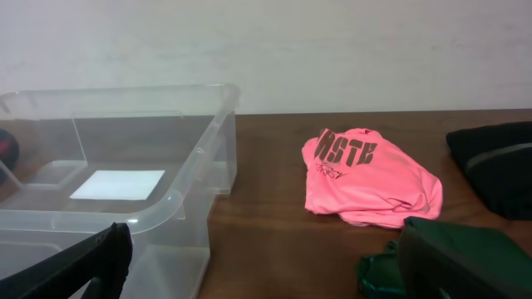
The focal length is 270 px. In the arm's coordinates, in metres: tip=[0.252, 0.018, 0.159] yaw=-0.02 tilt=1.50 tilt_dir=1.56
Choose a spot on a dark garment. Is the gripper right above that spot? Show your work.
Dark garment: pixel (492, 148)
Going straight down, the gripper lands: below the image
Gap right in the image ~ 0.295 m
Gap up in the image ~ 0.253 m
Image right, in the arm's axes = (cos(yaw), sin(yaw)) = (cos(-0.02), sin(-0.02)) = (1.000, -0.020)
Image up, in the arm's axes = (-sin(yaw), cos(yaw)) = (0.020, 1.000)
Move = gap right * image right + gap up * image up = 0.295 * (1.000, -0.020) + 0.253 * (0.020, 1.000) = (0.300, 0.247) m
Target = tip + move = (0.252, 0.018) + (0.300, 0.247) = (0.552, 0.265) m
Distance to move = sqrt(0.300**2 + 0.247**2) = 0.389 m
Lined up (within 0.02 m)? 0.389 >= 0.02, so no
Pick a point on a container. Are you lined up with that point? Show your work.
Container: pixel (130, 129)
Going straight down, the gripper lands: below the image
Gap right in the image ~ -0.227 m
Gap up in the image ~ 0.324 m
Image right, in the arm's axes = (cos(yaw), sin(yaw)) = (cos(-0.02), sin(-0.02)) = (1.000, -0.020)
Image up, in the arm's axes = (-sin(yaw), cos(yaw)) = (0.020, 1.000)
Move = gap right * image right + gap up * image up = -0.227 * (1.000, -0.020) + 0.324 * (0.020, 1.000) = (-0.221, 0.329) m
Target = tip + move = (0.252, 0.018) + (-0.221, 0.329) = (0.031, 0.347) m
Distance to move = sqrt((-0.221)**2 + 0.329**2) = 0.396 m
Lined up (within 0.02 m)? 0.396 >= 0.02, so no
